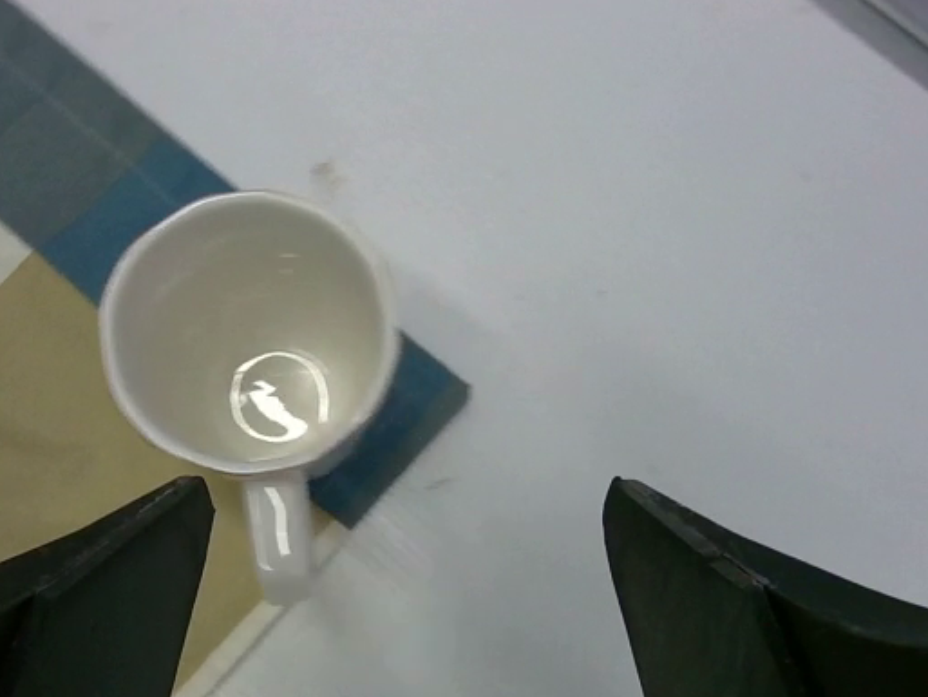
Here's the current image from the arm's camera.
Operator: How far in front of the tool tip does the white mug @ x=243, y=332 sit along the gripper's pointing direction, ignoring sideways offset?
Robot: about 4.4 in
Operator: How much lateral travel brings the tool tip in line with the white mug @ x=243, y=332?
Robot: left: 2.4 in
